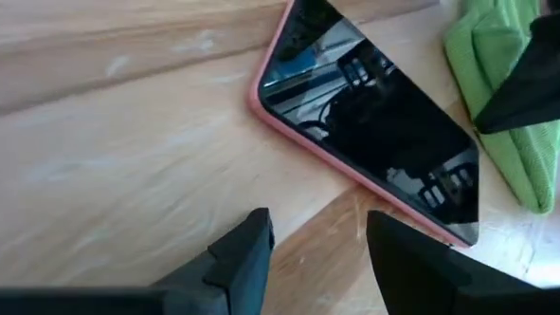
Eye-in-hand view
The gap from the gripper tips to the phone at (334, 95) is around 5.8cm.
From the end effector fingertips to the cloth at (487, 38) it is 20.0cm.
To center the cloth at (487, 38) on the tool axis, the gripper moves 12.6cm to the right and 7.2cm up.
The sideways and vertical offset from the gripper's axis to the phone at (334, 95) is 0.7cm to the right and 4.2cm up.
